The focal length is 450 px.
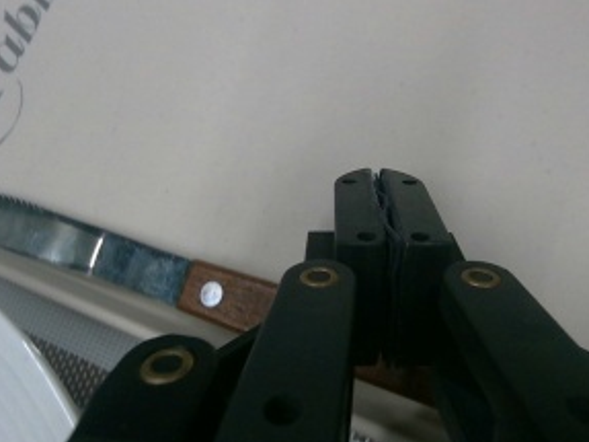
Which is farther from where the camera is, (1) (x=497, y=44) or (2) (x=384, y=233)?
(1) (x=497, y=44)

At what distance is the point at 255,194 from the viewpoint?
0.408 feet

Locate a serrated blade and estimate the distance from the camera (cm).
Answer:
(33,231), 13.9 cm

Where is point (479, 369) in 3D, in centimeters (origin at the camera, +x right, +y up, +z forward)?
(2.6, -2.1, 6.0)

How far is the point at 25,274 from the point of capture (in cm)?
13.3

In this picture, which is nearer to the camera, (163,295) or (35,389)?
(35,389)

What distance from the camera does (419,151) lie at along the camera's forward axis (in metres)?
0.11

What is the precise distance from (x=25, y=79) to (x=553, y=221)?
0.554ft

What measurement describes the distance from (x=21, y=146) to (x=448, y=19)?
0.450 ft

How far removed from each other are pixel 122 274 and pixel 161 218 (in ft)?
0.06

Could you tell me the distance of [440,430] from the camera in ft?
0.28

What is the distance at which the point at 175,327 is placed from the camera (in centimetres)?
11.5

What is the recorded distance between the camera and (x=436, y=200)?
110 millimetres

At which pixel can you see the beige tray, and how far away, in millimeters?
[526,103], 109 millimeters

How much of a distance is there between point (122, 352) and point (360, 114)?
3.53 inches

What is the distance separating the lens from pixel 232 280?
10.9 cm

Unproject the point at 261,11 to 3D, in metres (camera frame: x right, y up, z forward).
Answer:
(-0.010, 0.065, 0.140)

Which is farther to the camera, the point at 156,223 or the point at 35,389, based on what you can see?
the point at 156,223

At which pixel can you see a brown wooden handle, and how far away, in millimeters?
(222,292), 109 millimeters

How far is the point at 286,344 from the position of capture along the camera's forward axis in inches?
2.43
